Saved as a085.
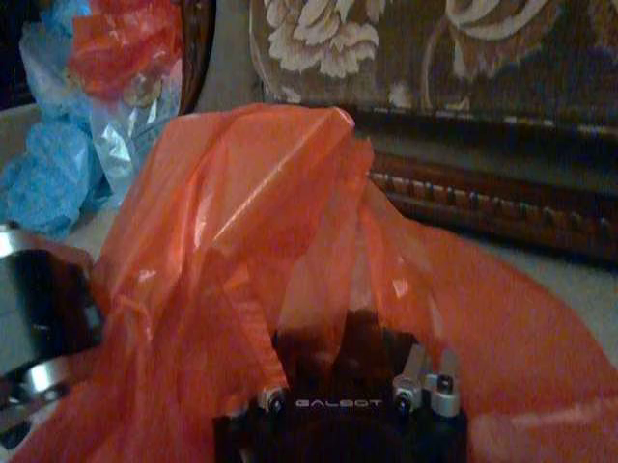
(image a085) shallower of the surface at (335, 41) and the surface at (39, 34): The surface at (335, 41).
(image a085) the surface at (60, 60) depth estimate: 0.90 m.
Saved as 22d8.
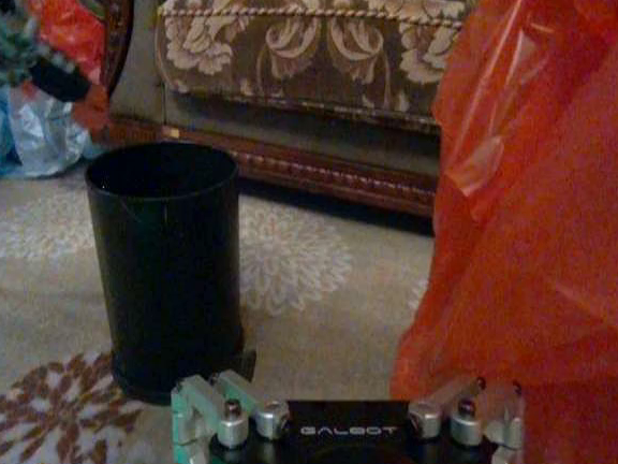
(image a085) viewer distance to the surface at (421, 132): 0.58 m.
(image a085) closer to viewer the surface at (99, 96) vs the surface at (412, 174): The surface at (412, 174).
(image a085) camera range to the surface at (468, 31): 0.41 m.
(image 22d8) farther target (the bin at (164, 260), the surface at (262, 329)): The surface at (262, 329).
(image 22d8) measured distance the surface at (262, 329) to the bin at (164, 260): 0.27 m.
